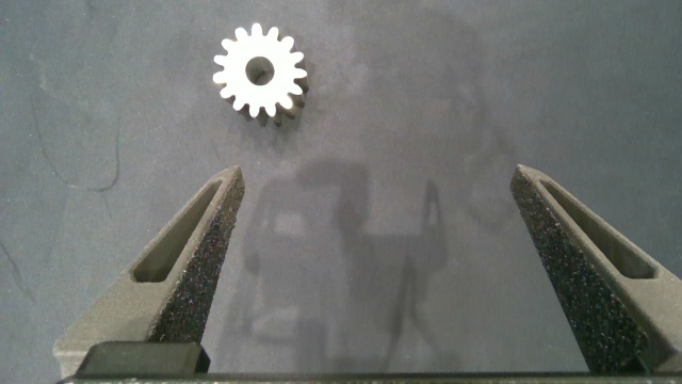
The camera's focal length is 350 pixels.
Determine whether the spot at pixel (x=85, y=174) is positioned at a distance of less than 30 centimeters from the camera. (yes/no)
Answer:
yes
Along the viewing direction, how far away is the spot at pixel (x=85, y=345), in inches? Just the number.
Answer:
2.5
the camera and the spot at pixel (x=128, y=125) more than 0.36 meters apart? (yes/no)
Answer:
no
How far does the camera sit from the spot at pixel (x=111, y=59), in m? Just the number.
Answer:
0.211
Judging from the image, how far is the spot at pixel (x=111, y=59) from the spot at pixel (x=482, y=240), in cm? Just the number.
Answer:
26.5
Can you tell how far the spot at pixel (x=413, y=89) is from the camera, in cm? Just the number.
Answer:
22.7
